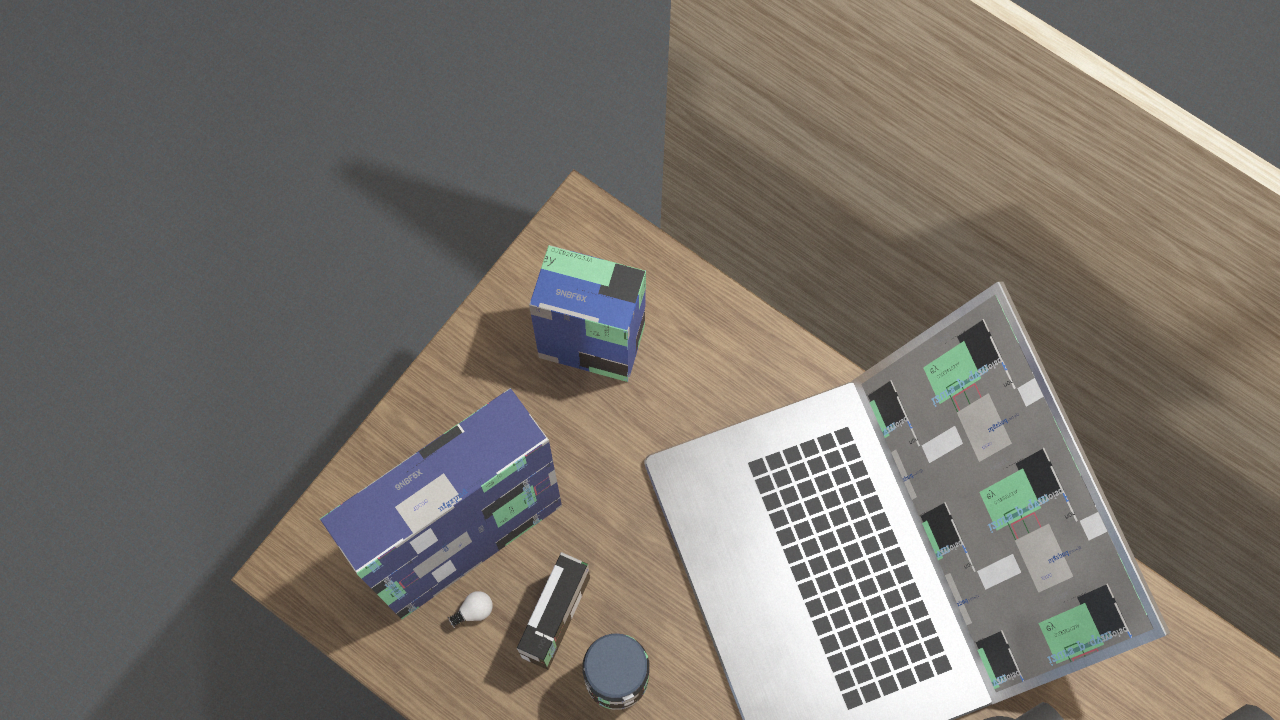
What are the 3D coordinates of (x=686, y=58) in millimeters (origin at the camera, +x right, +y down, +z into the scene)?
(53, -341, 1731)

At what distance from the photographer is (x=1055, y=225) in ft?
4.950

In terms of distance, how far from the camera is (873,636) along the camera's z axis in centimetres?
150.7

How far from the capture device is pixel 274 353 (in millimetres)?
2317

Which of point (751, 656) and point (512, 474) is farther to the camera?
point (751, 656)

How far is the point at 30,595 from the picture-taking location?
2.203 m

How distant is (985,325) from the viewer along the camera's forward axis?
144.8 centimetres

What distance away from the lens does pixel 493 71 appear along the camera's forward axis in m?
2.465

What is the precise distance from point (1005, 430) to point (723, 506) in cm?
29.2

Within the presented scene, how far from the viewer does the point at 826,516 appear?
1.542 m

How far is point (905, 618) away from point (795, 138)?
0.552m

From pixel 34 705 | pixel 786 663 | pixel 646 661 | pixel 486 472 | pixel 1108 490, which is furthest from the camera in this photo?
pixel 34 705

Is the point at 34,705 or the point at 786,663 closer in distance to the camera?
the point at 786,663

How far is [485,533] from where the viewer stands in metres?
1.442

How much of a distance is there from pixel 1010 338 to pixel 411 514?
0.575 metres

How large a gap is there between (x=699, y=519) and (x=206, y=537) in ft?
3.218

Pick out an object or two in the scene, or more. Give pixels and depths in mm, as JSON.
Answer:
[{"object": "box", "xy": [449, 505], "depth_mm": 1287}, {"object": "bulb", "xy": [473, 608], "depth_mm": 1497}]

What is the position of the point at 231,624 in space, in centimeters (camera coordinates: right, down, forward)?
(-58.5, 37.9, 219.2)
